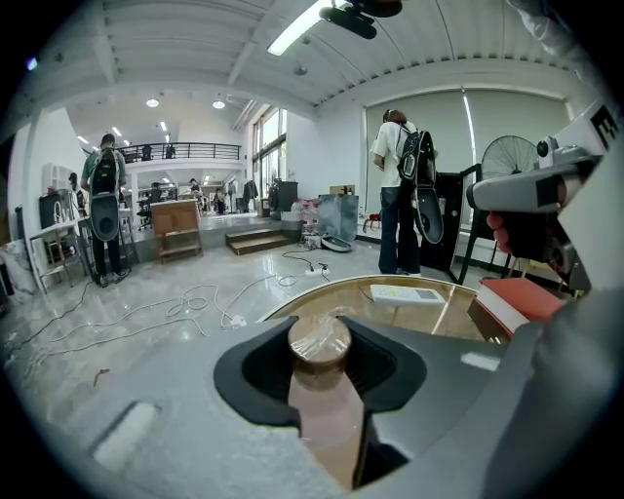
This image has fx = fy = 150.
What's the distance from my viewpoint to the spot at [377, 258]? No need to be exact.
Around 1.7 metres.

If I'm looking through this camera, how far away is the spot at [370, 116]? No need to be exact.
Around 2.0 metres.

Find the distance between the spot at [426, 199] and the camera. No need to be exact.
Around 1.0 metres.

